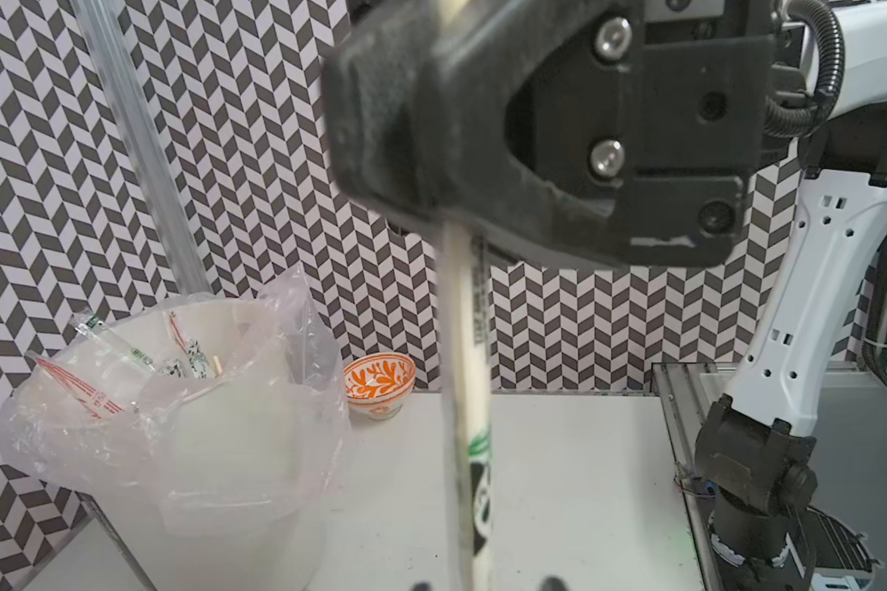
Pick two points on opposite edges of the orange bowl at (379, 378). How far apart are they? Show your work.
Real size ≈ 9.1 cm
Opposite edges: (379, 352), (379, 419)
Apparent size = 419 - 352 = 67 px
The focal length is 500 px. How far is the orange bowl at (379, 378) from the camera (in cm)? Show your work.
Depth = focal length · real size / apparent size = 500 · 9.1 / 67 = 67.9 cm
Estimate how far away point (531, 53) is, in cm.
7.9
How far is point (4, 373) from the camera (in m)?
0.551
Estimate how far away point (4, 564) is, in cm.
54.5
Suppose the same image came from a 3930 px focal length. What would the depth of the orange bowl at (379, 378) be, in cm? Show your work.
Depth = focal length · real size / apparent size = 3930 · 9.1 / 67 = 533.8 cm
